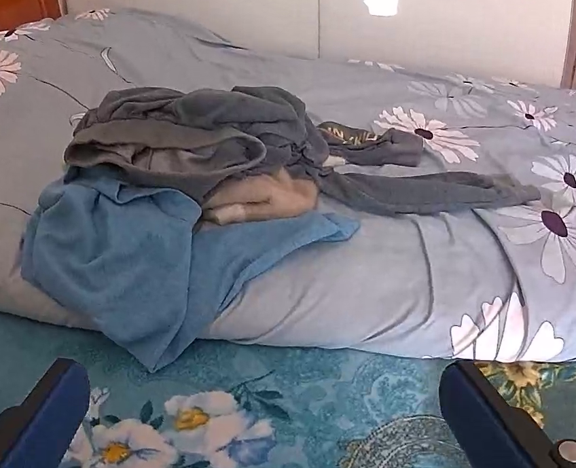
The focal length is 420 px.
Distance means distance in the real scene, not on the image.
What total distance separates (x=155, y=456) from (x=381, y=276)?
0.802ft

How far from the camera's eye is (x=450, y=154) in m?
0.472

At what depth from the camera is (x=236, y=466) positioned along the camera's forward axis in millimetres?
272

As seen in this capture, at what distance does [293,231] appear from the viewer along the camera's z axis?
14.79 inches

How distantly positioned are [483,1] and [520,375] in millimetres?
1141

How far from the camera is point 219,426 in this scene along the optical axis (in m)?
0.297

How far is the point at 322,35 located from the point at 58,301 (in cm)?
89.8

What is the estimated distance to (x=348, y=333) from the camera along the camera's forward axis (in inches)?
13.54

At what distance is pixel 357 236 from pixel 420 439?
0.192m

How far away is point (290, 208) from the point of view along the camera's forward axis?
15.76 inches

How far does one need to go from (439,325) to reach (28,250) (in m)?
0.400

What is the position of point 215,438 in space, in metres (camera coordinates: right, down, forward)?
(-0.054, 0.156, 0.289)

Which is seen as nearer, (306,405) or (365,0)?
(306,405)

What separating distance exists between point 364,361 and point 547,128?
49.3 centimetres

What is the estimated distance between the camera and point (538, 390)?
0.972 ft

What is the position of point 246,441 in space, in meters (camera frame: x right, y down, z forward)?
(-0.029, 0.156, 0.287)

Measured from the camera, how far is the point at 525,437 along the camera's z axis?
0.073 meters

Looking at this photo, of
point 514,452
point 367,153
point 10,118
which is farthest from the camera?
point 10,118

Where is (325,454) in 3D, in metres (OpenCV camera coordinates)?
(0.030, 0.161, 0.277)

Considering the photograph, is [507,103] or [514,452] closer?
[514,452]

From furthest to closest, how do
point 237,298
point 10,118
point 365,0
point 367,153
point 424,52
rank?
point 365,0
point 424,52
point 10,118
point 367,153
point 237,298

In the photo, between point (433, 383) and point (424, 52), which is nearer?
point (433, 383)

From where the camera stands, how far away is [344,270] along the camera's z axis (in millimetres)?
370
